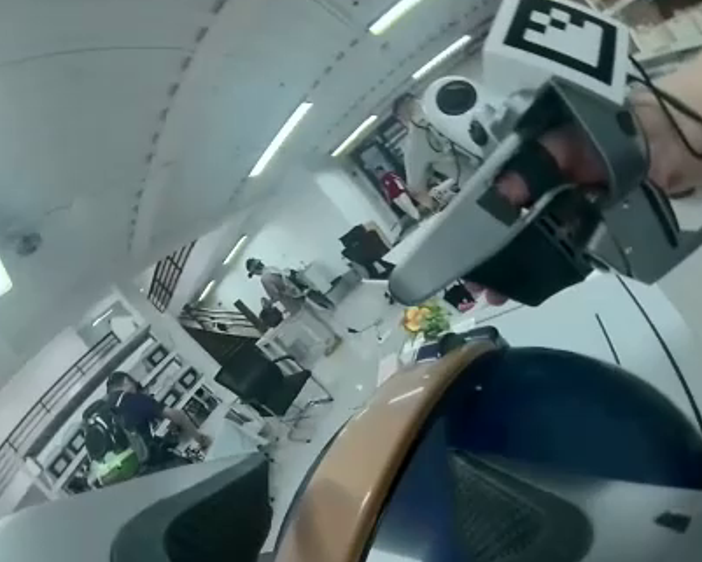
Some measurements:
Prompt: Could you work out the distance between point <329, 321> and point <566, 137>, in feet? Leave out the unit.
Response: 11.4

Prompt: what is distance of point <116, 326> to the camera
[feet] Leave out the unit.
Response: 19.3

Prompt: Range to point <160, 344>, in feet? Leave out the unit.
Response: 8.3

